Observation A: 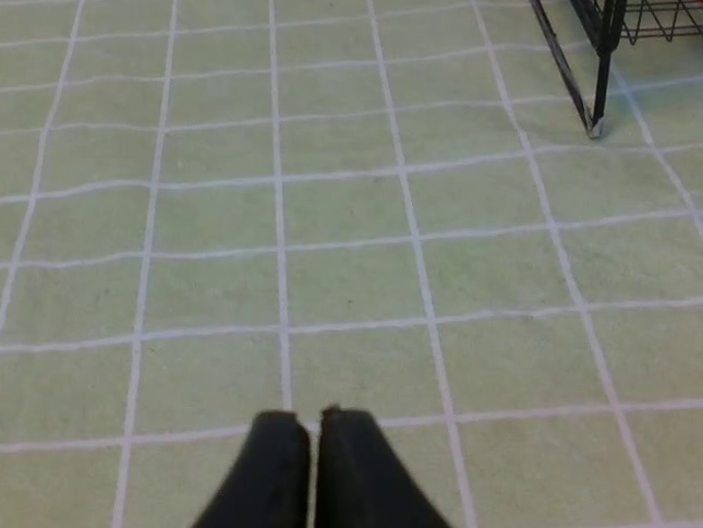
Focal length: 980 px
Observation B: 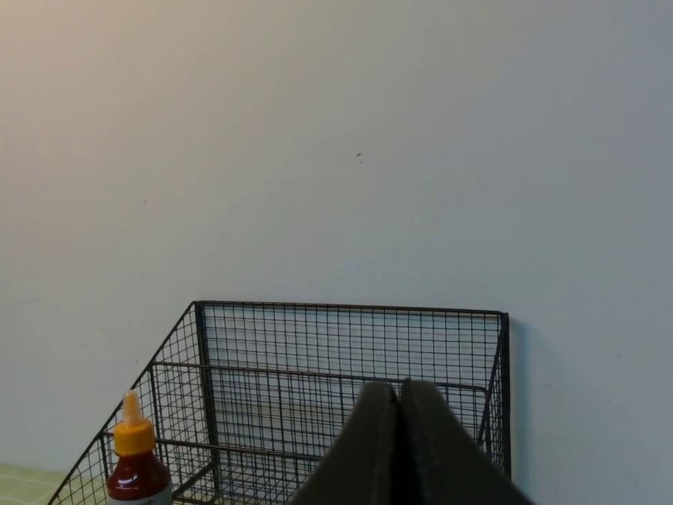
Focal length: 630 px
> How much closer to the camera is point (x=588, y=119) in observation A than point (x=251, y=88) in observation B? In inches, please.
9.3
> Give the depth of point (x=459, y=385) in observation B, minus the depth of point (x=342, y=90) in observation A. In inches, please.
6.9
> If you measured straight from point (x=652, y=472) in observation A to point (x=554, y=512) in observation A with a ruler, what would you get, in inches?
1.2
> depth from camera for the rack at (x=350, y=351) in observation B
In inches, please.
26.5
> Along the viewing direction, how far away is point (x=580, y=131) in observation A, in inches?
15.7
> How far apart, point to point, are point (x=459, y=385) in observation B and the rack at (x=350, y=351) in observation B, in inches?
5.0
